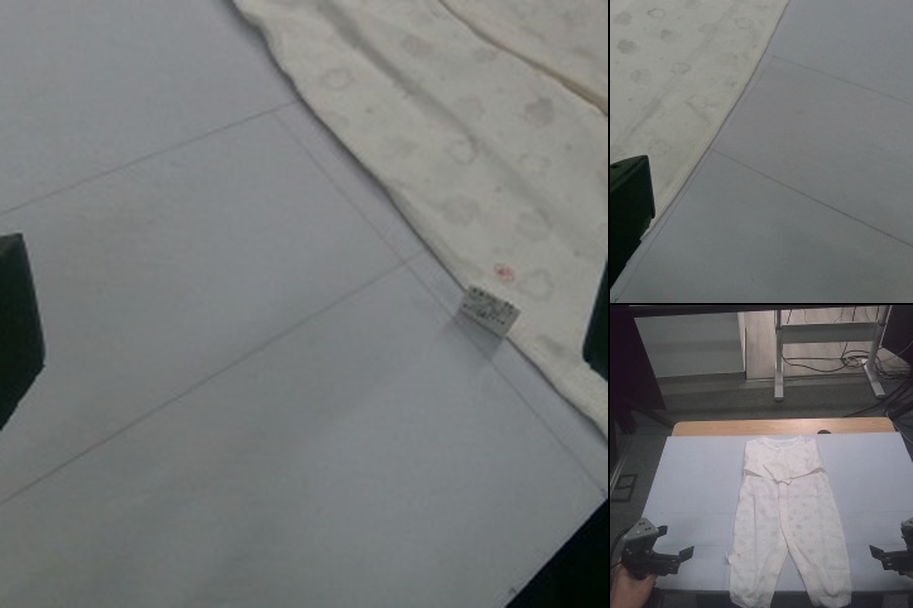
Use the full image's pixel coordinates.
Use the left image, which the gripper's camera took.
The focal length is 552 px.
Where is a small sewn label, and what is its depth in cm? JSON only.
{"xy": [490, 310], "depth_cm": 19.8}
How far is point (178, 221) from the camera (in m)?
0.209
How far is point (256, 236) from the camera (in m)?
0.212
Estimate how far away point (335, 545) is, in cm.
16.2
